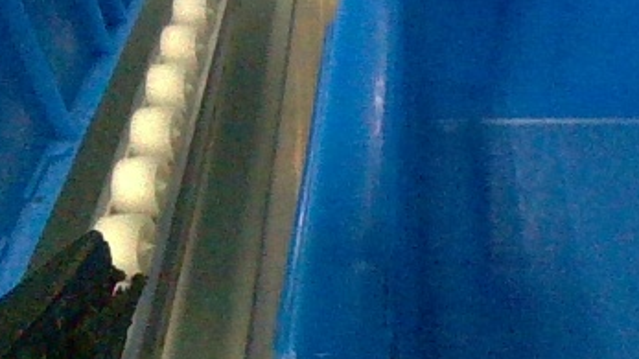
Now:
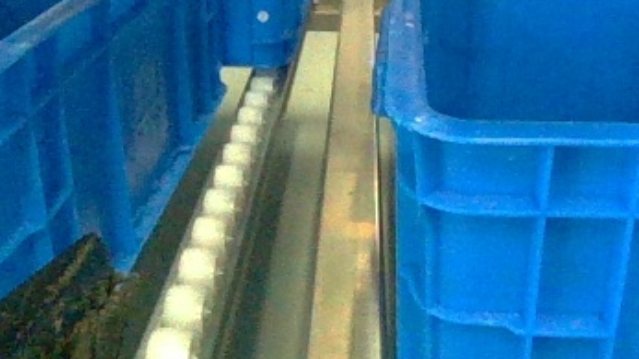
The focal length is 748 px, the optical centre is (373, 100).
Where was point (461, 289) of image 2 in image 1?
out of view
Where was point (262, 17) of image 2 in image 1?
out of view
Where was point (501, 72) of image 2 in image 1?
[551, 24]
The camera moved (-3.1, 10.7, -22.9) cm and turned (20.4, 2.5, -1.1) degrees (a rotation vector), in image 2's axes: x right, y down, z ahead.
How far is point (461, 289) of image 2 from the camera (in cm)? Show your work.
Same point in image 1: out of view, so can't triangulate
Depth ≈ 25.8 cm
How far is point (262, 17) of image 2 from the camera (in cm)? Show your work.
Same point in image 1: out of view, so can't triangulate
Depth ≈ 71.4 cm
